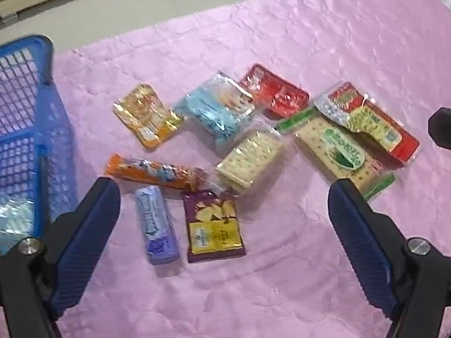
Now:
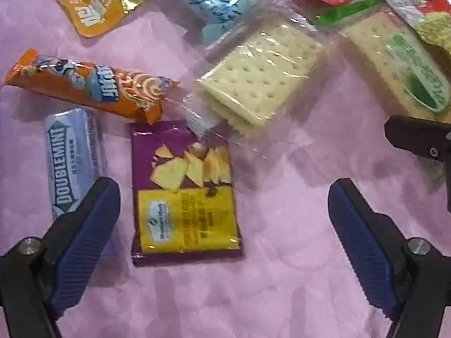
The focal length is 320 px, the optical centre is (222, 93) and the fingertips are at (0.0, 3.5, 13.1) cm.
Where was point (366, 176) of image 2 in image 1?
[310, 210]
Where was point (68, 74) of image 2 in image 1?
[147, 168]
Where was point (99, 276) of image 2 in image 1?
[170, 270]
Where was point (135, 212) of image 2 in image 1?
[188, 234]
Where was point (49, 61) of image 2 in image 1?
[134, 162]
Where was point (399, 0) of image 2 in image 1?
[331, 108]
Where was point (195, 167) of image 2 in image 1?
[217, 210]
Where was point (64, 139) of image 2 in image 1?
[149, 201]
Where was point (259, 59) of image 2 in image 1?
[245, 154]
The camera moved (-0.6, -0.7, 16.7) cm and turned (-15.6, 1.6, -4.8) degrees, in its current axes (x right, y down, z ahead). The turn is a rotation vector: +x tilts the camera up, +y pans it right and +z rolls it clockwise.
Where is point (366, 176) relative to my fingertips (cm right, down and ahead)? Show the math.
Match in image 1: (310, 210)
Lens distortion: large, but it mostly cancels out here
Without the rotation = (310, 210) rotated by (15.6, -1.6, 4.8) degrees = (290, 124)
Disparity in x = 290 - 366 = -76 px
Pixels from centre = 290 - 222 = 68 px
Depth = (focal length * move right - pixels from centre * move ahead) / disparity = (320 * (-0.6) - 68 * 16.7) / (-76) = (-192 - 1135.6) / (-76) = -1327.6 / (-76) = 17.5 cm
Right of the camera ~ 8.7 cm
Down from the camera ~ 5.0 cm
Offset = (right, down, depth) - fingertips = (8.7, 5.0, 17.5) - (0.0, 3.5, 13.1) = (8.7, 1.5, 4.4) cm
Is that point where the fingertips would close? no
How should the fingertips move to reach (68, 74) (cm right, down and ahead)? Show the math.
Match in image 1: (147, 168)
Lens distortion: too large to triangulate
Depth ~ 15.9 cm
Right of the camera ~ -8.4 cm
Down from the camera ~ -1.1 cm
Offset = (right, down, depth) - fingertips = (-8.4, -1.1, 15.9) - (0.0, 3.5, 13.1) = (-8.4, -4.6, 2.8) cm
Is that point where the fingertips would close? no
